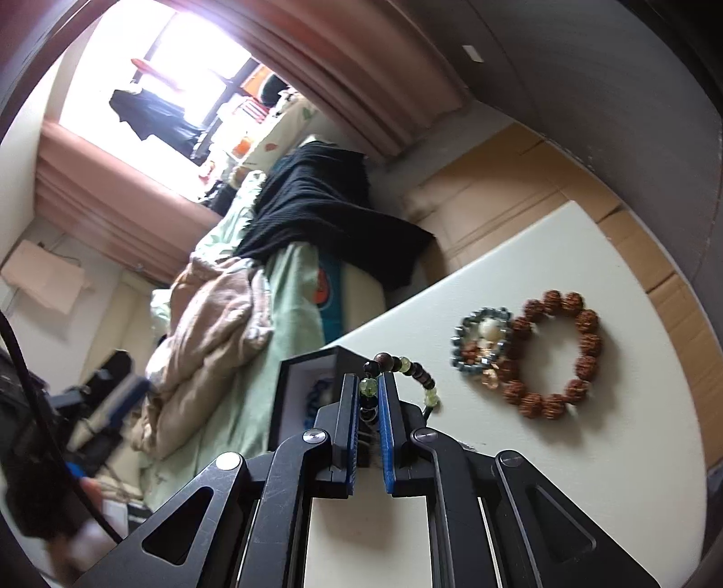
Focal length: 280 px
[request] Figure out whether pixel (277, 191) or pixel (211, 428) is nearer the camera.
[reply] Pixel (211, 428) is nearer.
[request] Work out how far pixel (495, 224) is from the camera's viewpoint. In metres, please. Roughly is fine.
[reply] Maybe 0.79 meters.
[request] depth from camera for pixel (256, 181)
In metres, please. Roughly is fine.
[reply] 1.23 meters from the camera.
